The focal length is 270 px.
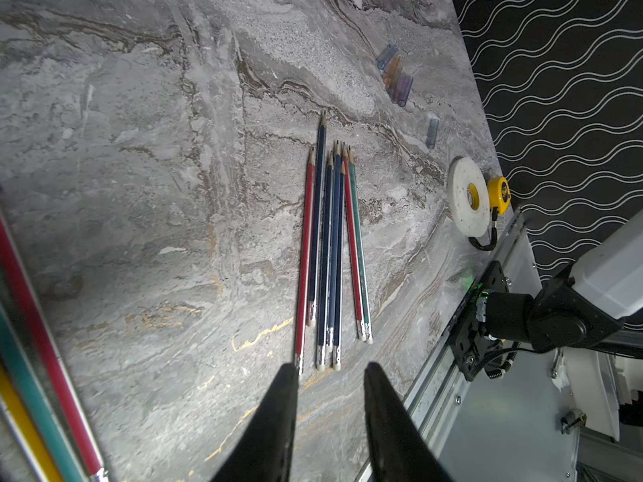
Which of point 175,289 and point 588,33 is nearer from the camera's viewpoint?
point 175,289

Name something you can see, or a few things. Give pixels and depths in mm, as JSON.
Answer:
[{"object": "yellow tape measure", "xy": [500, 193], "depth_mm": 451}, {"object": "white tape roll", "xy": [469, 200], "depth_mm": 423}]

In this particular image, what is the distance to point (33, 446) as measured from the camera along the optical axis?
13.7cm

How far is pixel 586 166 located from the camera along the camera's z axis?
466 millimetres

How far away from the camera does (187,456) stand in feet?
0.575

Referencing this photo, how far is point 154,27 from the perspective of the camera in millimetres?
179

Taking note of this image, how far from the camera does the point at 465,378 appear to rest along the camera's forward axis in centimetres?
36.6

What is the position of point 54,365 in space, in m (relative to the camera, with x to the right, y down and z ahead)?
(-0.130, 0.057, 0.141)

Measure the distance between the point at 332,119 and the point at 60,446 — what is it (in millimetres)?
280

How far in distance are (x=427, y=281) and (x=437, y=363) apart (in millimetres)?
96

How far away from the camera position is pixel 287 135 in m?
0.234

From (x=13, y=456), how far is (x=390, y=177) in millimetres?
331

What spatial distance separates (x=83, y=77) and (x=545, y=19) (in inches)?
24.84

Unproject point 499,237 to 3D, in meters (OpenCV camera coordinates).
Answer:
(0.337, -0.006, 0.494)

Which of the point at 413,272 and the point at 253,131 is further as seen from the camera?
the point at 413,272

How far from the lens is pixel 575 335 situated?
302 millimetres

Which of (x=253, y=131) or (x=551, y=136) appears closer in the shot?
(x=253, y=131)

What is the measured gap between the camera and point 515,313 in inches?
14.16
